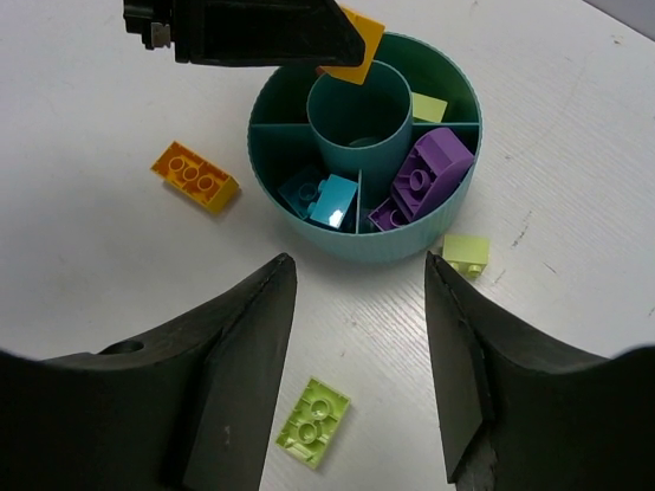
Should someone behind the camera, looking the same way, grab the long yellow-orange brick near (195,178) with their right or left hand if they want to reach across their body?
Right
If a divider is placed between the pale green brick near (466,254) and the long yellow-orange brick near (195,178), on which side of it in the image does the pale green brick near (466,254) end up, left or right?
Right
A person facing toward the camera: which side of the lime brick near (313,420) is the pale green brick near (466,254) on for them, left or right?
Left
